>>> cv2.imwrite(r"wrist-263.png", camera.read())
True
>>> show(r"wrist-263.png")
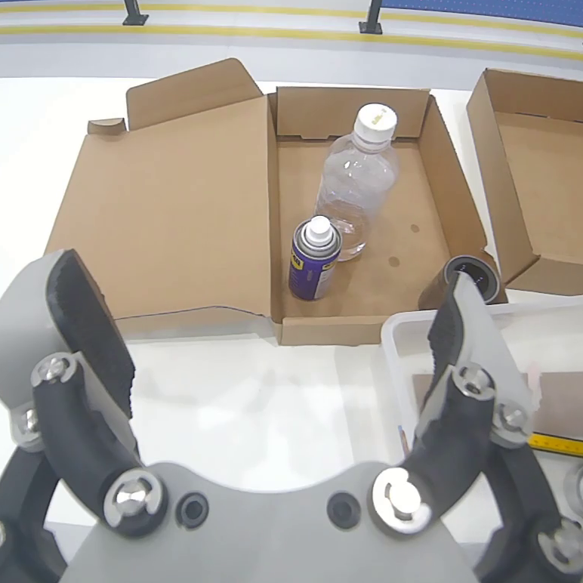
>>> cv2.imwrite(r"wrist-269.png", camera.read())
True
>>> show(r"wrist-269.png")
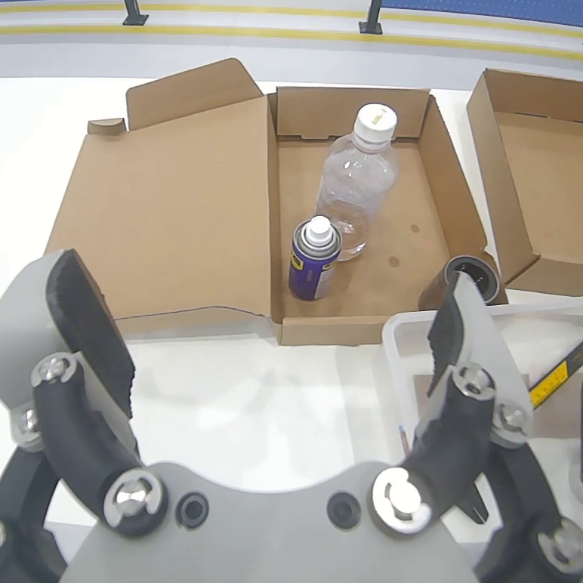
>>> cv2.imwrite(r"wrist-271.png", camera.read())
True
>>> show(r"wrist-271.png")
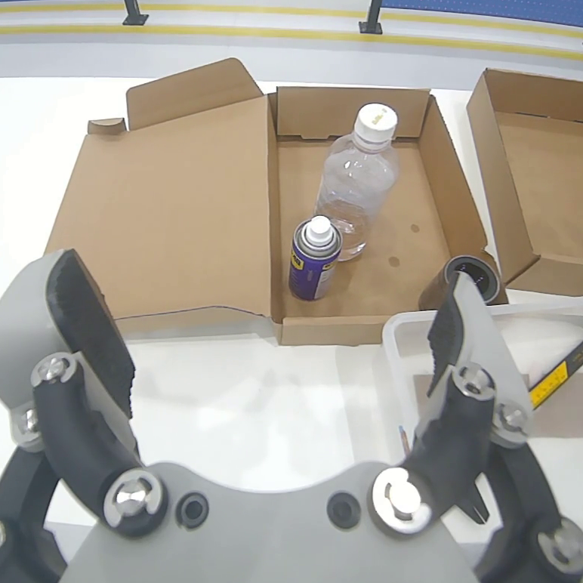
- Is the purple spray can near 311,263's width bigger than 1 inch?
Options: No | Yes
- Yes
